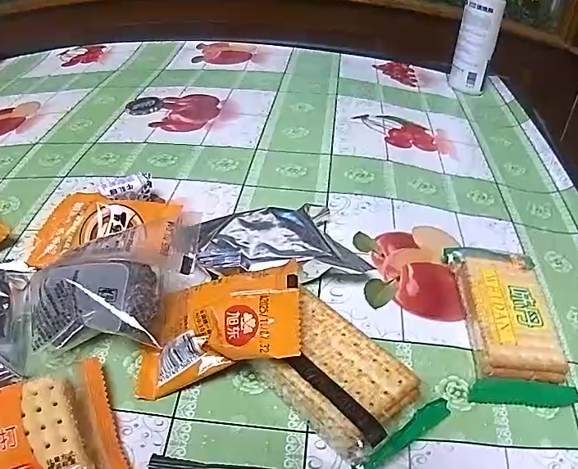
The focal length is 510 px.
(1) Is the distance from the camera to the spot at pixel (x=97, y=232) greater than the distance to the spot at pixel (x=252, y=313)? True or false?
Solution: True
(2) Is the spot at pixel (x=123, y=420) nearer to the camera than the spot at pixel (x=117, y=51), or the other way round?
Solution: spot at pixel (x=123, y=420)
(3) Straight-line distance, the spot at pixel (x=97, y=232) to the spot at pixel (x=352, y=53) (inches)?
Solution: 18.6
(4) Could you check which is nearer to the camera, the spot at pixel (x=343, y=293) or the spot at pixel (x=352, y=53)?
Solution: spot at pixel (x=343, y=293)
